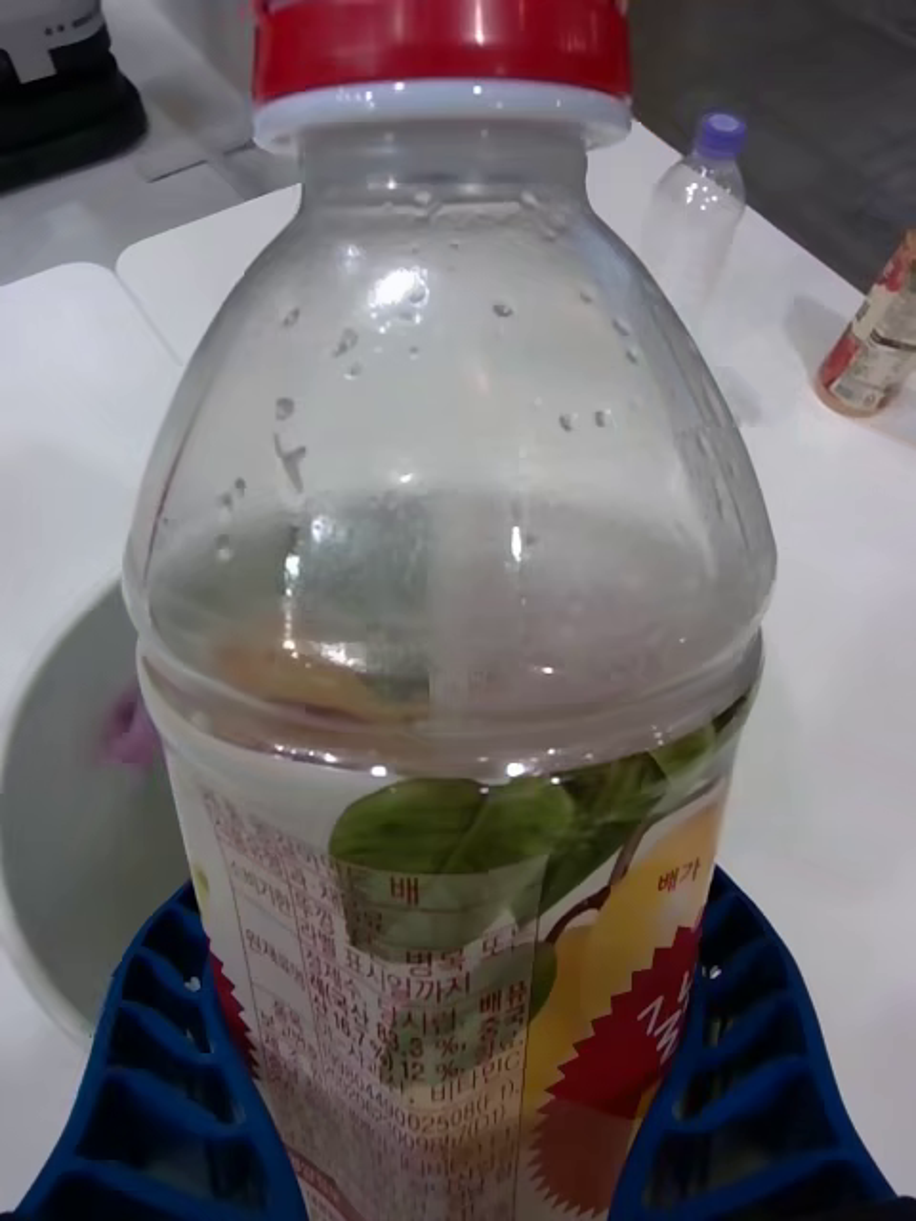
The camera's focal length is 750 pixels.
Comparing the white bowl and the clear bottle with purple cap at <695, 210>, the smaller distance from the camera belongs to the white bowl.
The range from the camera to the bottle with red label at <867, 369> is 615 millimeters.
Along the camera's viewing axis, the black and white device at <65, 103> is 1827 millimeters out.
